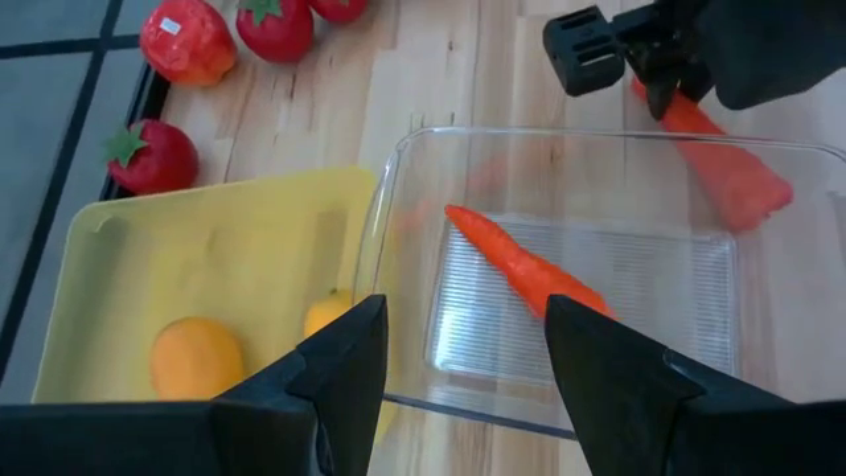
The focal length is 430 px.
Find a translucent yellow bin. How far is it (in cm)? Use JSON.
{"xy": [233, 251], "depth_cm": 37.5}
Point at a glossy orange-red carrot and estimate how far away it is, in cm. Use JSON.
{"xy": [538, 279], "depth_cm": 28.2}
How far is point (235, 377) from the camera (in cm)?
31.4
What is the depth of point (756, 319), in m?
0.280
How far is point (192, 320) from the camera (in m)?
0.318
